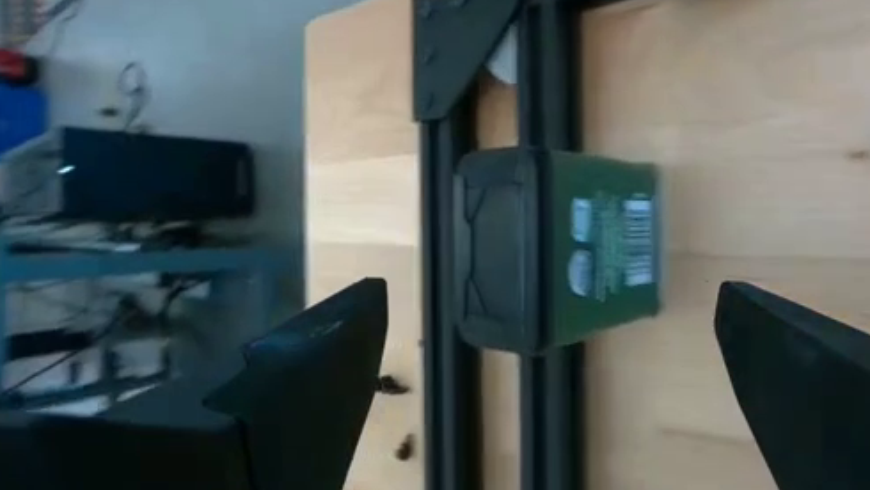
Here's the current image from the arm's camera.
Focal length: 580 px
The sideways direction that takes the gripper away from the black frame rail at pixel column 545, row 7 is left.
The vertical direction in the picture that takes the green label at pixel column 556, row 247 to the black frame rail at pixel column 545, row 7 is up.
